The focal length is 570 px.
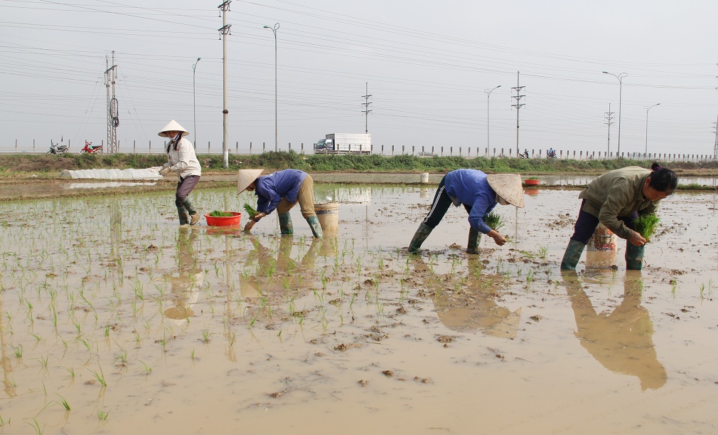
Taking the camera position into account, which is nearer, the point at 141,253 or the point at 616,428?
the point at 616,428

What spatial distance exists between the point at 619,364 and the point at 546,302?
1.26m

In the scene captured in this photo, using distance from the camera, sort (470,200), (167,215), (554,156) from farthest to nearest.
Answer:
(554,156) > (167,215) > (470,200)

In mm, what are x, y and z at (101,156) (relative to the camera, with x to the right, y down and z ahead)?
(-12619, -2994, 28047)

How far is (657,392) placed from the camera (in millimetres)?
2715

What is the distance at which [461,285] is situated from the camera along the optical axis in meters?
4.71

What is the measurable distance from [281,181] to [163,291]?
2.70m

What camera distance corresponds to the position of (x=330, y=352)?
318 centimetres

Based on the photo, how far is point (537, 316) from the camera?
388cm

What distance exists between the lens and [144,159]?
2916 centimetres

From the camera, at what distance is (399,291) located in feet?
14.9

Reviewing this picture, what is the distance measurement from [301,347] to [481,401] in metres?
1.09

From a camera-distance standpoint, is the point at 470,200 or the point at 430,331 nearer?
the point at 430,331

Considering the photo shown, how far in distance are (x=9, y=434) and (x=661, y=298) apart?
4266 millimetres

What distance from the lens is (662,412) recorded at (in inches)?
99.0

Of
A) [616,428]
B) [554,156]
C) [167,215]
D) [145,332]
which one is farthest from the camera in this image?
[554,156]

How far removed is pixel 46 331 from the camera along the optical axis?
3.52 metres

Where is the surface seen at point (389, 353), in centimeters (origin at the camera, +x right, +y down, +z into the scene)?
(17, 75, 317)

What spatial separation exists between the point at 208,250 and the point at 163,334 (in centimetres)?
289

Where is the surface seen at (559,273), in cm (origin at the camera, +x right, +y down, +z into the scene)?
(186, 51, 531)

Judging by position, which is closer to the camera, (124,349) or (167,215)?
(124,349)

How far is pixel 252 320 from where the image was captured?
3680 mm

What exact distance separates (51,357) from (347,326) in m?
1.68
